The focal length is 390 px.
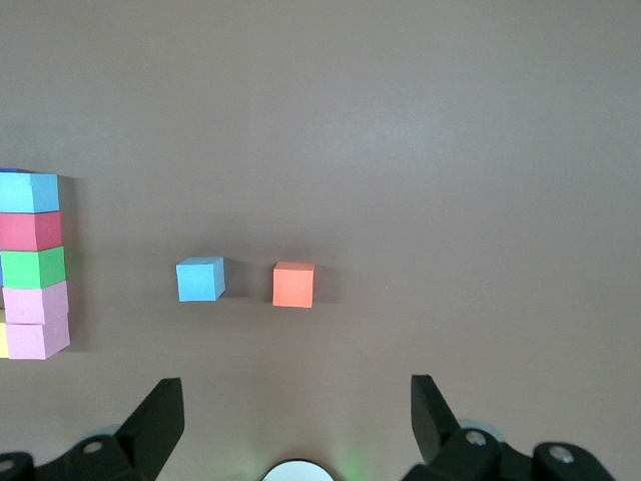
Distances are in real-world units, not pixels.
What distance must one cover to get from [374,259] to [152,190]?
388 mm

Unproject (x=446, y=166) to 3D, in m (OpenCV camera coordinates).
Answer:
(0.202, -0.123, 0.633)

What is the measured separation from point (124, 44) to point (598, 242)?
2.760 feet

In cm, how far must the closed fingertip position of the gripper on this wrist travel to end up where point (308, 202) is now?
49.7

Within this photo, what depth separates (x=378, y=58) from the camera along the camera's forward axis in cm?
60.7

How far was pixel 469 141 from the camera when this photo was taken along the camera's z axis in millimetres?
626

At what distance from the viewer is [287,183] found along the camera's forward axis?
2.101ft

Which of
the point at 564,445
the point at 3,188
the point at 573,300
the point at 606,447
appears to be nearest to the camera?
the point at 564,445

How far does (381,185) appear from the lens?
25.16 inches

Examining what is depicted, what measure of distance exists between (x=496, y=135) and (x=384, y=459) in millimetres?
609

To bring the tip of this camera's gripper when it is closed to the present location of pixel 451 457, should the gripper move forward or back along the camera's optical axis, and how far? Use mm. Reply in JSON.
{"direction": "back", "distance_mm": 65}

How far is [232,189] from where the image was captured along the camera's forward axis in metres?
0.643

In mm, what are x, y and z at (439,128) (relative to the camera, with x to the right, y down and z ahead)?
(187, -183, 623)

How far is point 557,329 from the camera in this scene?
675 millimetres

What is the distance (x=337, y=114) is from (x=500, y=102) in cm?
26.2

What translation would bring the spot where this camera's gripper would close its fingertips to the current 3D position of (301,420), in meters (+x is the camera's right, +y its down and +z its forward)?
(-0.028, 0.267, 0.545)

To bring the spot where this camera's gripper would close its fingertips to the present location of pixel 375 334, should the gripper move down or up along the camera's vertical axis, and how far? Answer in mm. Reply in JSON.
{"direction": "down", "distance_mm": 102}

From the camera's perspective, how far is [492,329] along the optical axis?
26.64 inches

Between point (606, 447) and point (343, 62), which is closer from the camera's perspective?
point (343, 62)

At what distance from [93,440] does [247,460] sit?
2.358ft

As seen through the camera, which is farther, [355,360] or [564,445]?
[355,360]

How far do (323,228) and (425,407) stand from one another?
0.530 meters

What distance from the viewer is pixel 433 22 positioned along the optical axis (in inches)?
23.54

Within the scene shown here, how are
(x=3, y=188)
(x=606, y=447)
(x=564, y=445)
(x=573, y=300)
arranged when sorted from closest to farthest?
(x=564, y=445)
(x=3, y=188)
(x=573, y=300)
(x=606, y=447)

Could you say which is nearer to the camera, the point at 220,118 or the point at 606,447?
the point at 220,118

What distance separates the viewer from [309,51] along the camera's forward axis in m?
0.607

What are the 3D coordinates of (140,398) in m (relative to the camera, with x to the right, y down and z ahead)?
(-0.334, 0.286, 0.704)
